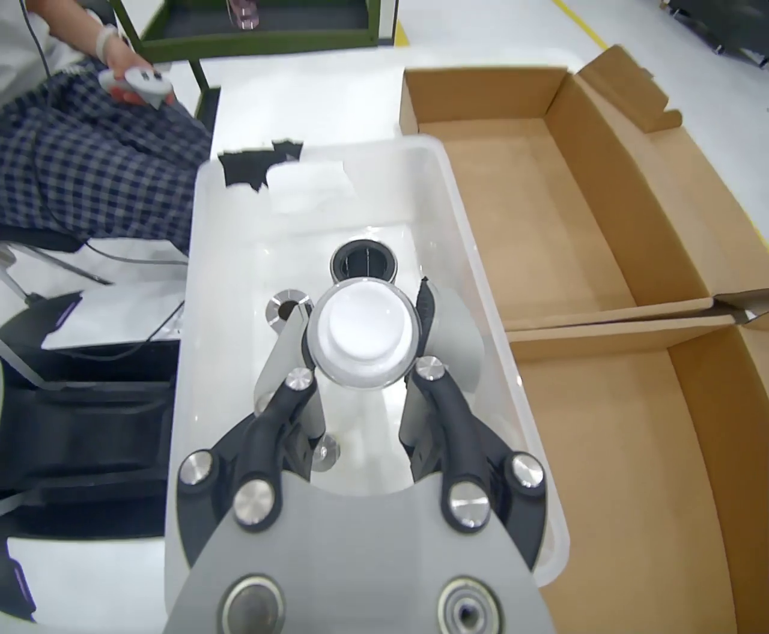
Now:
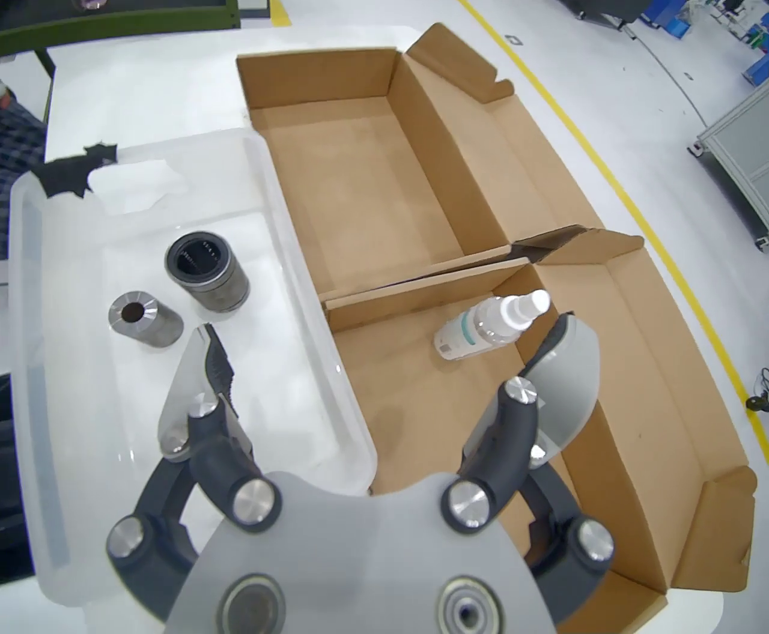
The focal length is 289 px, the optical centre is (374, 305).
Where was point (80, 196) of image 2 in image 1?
[255, 189]
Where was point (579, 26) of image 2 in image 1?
[718, 61]
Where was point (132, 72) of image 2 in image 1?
[295, 83]
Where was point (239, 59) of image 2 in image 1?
[407, 72]
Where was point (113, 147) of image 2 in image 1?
[299, 145]
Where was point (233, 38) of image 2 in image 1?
[389, 56]
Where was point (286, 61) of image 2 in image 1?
[452, 76]
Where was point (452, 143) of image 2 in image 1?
[636, 171]
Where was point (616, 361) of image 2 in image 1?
out of view
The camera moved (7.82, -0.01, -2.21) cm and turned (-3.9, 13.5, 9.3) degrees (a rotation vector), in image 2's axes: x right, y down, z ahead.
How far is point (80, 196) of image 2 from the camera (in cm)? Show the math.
Same point in image 1: (255, 189)
Lens distortion: too large to triangulate
Depth ≈ 22.9 cm
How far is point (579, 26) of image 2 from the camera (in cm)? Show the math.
Same point in image 1: (718, 61)
Lens distortion: too large to triangulate
Depth ≈ 234.9 cm
